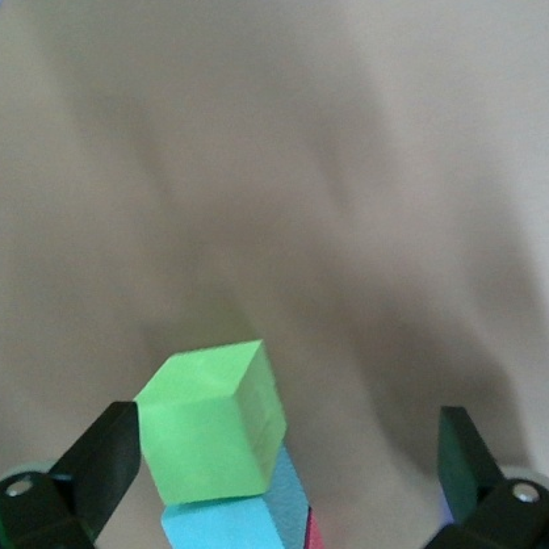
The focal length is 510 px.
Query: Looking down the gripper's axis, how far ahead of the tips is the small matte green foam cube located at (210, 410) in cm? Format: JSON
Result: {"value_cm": 6.2}
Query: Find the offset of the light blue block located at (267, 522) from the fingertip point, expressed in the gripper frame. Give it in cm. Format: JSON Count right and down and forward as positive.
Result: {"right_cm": -1.5, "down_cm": 7.6, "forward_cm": 6.6}
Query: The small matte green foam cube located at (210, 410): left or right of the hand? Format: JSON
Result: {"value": "left"}
